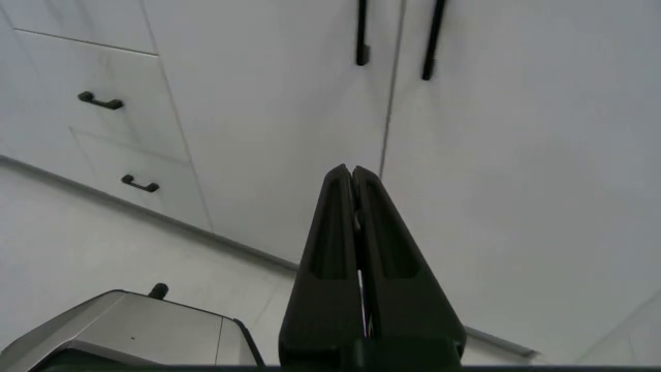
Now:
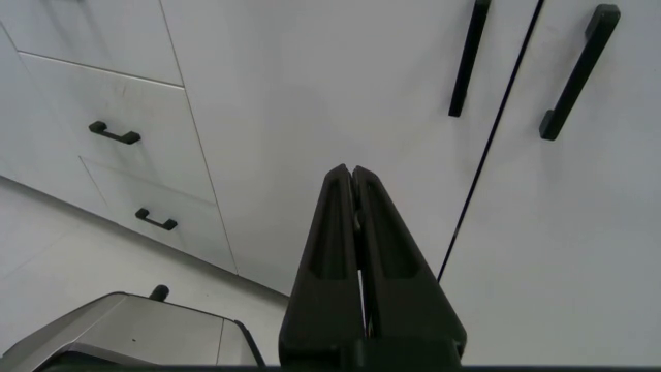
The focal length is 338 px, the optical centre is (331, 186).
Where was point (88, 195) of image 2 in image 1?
[78, 166]
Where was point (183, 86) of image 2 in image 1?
[157, 54]
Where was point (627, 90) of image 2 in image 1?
[474, 36]
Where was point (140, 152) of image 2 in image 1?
[124, 116]
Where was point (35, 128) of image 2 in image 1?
[30, 102]
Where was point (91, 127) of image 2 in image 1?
[80, 96]
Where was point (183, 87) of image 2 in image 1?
[157, 55]
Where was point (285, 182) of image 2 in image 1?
[245, 137]
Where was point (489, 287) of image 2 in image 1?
[412, 220]
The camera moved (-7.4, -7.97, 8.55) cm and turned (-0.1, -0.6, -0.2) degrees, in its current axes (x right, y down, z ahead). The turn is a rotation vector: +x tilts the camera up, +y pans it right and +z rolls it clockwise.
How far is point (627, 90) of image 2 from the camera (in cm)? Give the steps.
Match in image 1: (474, 36)
Lens distortion: small
Without the rotation = (474, 36) rotated by (0.1, 0.6, 0.2) degrees = (479, 35)
Shift in x = 479 - 627 = -148 px
Pixels from centre = 479 - 331 = 148 px
Depth = (focal length * move right - pixels from centre * move ahead) / shift = (338 * (-7.4) - 148 * 8.55) / (-148) = (-2501.2 - 1265.4) / (-148) = -3766.6 / (-148) = 25.4 cm
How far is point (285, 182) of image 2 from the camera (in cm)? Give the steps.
Match in image 1: (245, 137)
Lens distortion: small
Without the rotation = (245, 137) rotated by (0.1, 0.6, 0.2) degrees = (249, 136)
Shift in y = 136 - 182 = -46 px
Pixels from centre = 136 - 186 = -50 px
Depth = (focal length * move down - pixels from centre * move ahead) / shift = (338 * (-7.97) - (-50) * 8.55) / (-46) = (-2693.86 - (-427.5)) / (-46) = -2266.36 / (-46) = 49.3 cm
